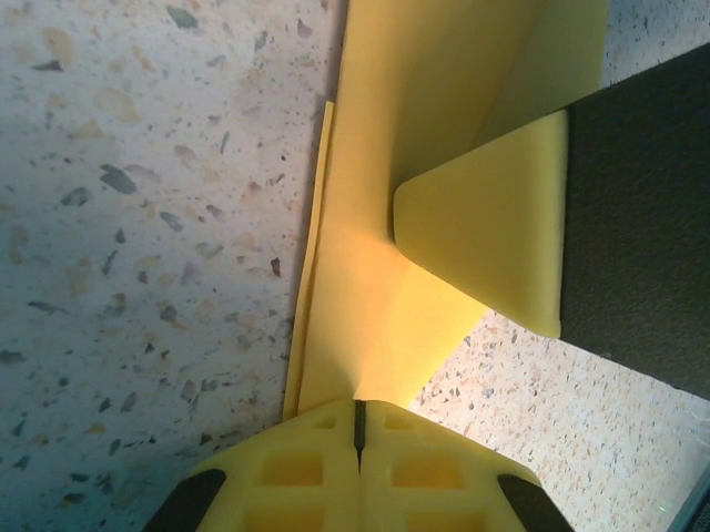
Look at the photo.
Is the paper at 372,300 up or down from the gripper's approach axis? up
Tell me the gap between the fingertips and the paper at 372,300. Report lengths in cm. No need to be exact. 3
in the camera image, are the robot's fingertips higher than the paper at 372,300 no
